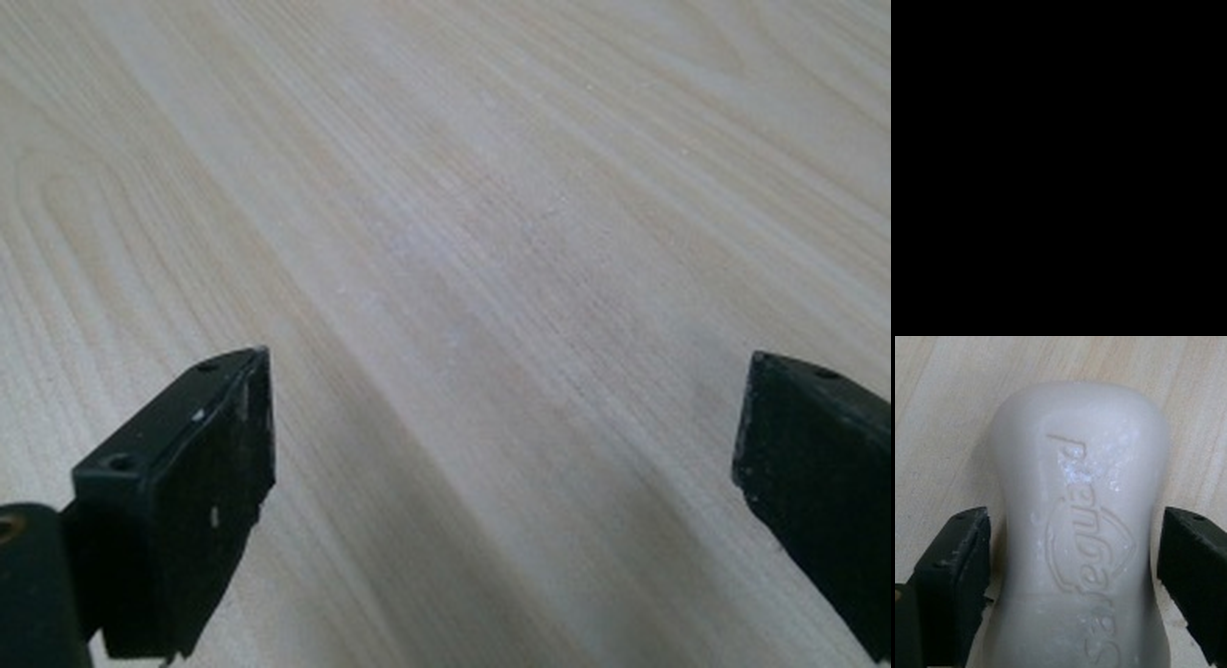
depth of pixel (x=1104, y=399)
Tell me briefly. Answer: 0.09 m from the camera.
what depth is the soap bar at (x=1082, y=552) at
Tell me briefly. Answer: Close to 0.09 m.
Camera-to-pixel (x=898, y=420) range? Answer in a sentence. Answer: It's 0.12 m away.
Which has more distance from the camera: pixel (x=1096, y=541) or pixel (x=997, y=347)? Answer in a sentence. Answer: I'd go with pixel (x=997, y=347).
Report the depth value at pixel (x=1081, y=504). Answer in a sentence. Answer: The depth is 0.09 m.
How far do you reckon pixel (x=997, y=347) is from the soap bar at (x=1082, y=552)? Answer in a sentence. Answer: It's about 0.08 m.
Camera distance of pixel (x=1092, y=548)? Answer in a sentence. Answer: The camera is 0.09 m from pixel (x=1092, y=548).
